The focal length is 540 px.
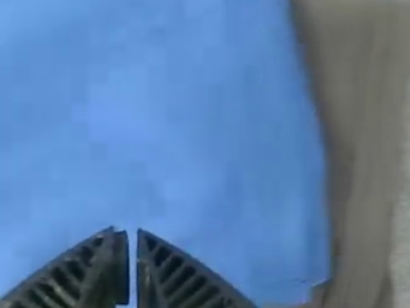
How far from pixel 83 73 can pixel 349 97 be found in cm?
9.4

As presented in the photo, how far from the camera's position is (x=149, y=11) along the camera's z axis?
18.3 cm

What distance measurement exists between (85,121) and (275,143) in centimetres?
6.3

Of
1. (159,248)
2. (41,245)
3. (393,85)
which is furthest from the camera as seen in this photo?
(393,85)

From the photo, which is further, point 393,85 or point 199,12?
point 393,85

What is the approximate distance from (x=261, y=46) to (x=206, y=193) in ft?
0.17

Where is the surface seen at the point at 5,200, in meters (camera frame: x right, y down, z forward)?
(-0.066, 0.015, 0.176)

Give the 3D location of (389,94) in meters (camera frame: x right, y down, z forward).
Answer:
(0.065, -0.021, 0.203)

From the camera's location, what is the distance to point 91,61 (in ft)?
0.59

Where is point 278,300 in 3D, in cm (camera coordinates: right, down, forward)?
(2.4, 4.8, 17.9)

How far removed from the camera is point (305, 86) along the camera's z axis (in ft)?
0.61

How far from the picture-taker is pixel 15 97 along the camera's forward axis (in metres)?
0.18

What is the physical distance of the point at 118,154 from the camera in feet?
0.58

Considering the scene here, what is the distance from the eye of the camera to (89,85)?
0.594 ft

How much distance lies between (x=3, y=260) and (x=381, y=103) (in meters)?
0.14

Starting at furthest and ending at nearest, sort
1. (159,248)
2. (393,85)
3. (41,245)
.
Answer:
1. (393,85)
2. (41,245)
3. (159,248)

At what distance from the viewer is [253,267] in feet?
0.58

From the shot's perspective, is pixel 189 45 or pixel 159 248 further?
pixel 189 45

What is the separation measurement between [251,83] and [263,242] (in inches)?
2.03

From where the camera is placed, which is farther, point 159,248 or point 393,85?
point 393,85

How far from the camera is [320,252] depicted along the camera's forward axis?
0.599 ft

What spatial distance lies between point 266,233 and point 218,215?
1.6 cm

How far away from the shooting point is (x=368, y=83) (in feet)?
0.66
